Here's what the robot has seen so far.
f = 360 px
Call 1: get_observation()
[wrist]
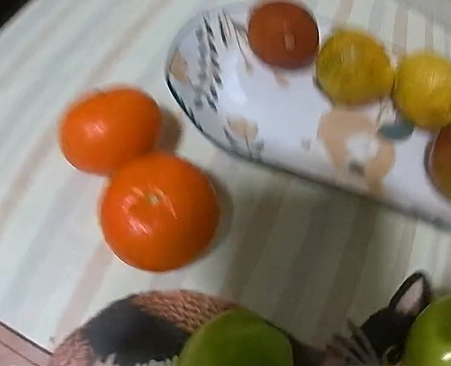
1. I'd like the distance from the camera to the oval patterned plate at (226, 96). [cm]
Approx. 25.6 cm
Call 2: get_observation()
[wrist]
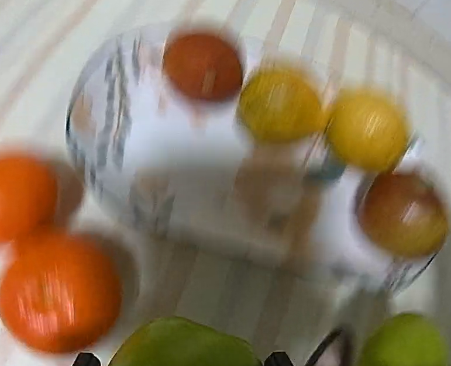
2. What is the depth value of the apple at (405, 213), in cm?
Approx. 19.4 cm
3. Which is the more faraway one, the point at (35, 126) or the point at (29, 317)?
The point at (35, 126)
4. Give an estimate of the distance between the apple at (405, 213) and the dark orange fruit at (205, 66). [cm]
Approx. 14.4 cm
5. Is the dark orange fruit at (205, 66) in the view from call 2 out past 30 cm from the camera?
Nope
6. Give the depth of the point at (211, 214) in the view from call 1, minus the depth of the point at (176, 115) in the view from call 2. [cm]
-5.5 cm
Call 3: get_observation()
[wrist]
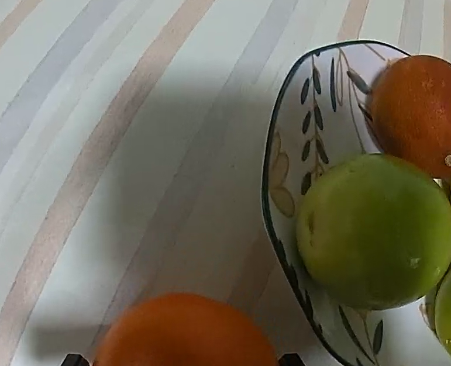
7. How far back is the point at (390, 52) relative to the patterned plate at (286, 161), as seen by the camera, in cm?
Approx. 3.0 cm
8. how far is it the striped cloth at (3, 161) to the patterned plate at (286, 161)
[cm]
Approx. 11.8 cm
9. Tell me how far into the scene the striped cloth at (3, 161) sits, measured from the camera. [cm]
Approx. 13.5 cm
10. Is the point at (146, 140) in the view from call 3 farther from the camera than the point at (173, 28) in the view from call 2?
Nope
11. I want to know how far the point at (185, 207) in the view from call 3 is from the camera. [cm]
Approx. 14.6 cm
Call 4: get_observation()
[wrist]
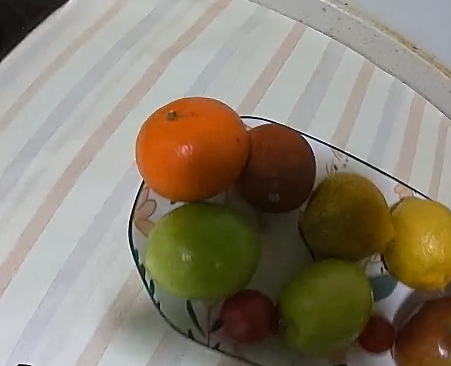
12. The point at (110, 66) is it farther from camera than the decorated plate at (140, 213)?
Yep
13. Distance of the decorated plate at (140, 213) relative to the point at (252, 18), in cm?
Approx. 24.8 cm
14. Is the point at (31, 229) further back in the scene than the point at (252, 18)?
Nope
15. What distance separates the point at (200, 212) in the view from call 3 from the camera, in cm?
Approx. 14.6 cm
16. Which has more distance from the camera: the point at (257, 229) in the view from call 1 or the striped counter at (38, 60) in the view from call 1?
The striped counter at (38, 60) in the view from call 1
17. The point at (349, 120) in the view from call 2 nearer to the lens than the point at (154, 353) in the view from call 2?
Nope
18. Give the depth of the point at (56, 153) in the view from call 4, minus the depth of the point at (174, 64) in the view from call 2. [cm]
4.0 cm
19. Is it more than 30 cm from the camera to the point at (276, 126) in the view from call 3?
Nope
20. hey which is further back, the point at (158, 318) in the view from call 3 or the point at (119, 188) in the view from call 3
The point at (119, 188) in the view from call 3
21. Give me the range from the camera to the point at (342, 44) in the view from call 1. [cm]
Approx. 22.7 cm
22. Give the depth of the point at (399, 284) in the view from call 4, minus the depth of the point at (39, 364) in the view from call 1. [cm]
6.7 cm
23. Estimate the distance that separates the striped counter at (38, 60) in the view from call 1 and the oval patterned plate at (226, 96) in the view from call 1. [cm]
Approx. 17.0 cm
